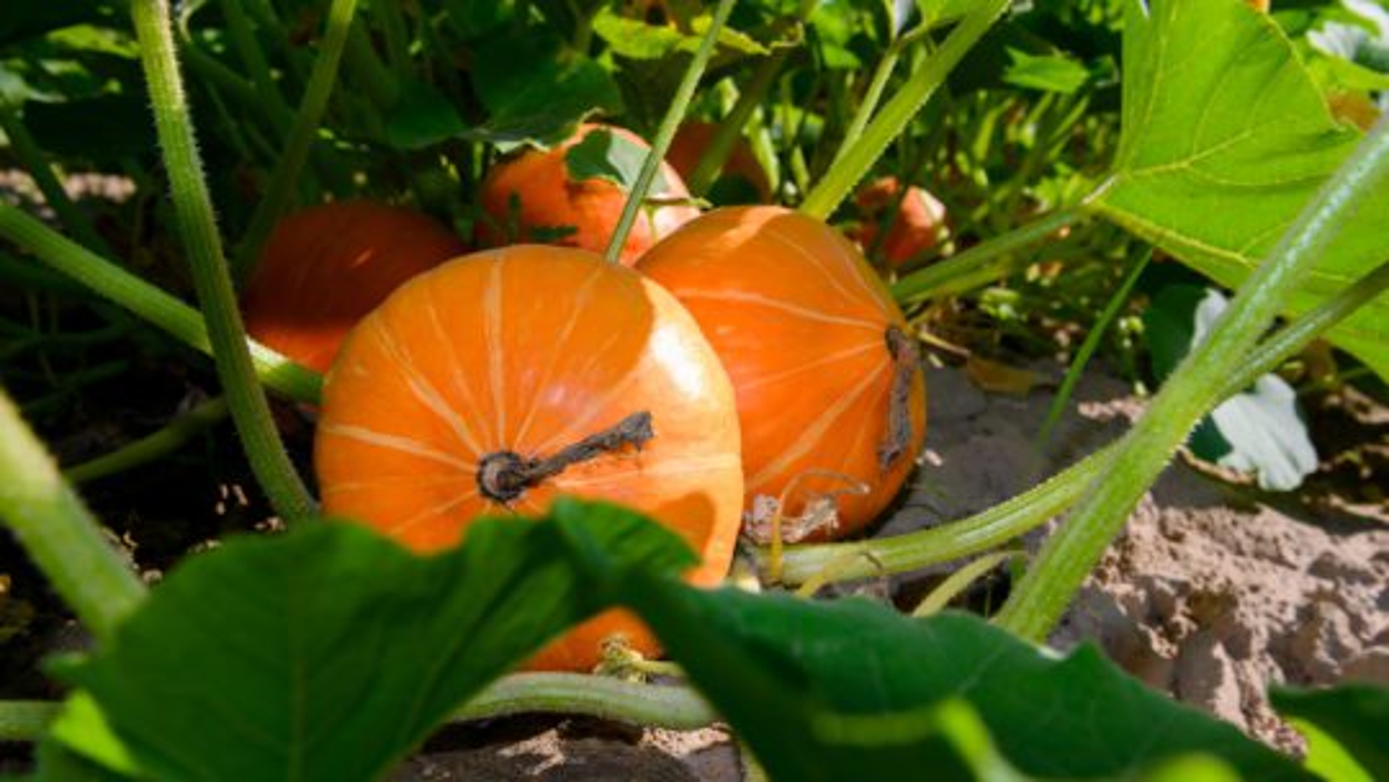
Query: How far is the surface at x=1205, y=605 from where the picture was taken?
Options: 82.4 cm | 52.4 cm | 129.7 cm | 204.0 cm
Result: 129.7 cm
Query: Say the depth of the green stalk at x=592, y=700.
Options: 49.1 cm | 95.7 cm | 25.2 cm
Result: 95.7 cm
Query: how far is it the green stalk at x=592, y=700 to the orange pumpkin at x=526, y=405
Options: 14.8 cm | 9.0 cm | 5.5 cm
Result: 14.8 cm
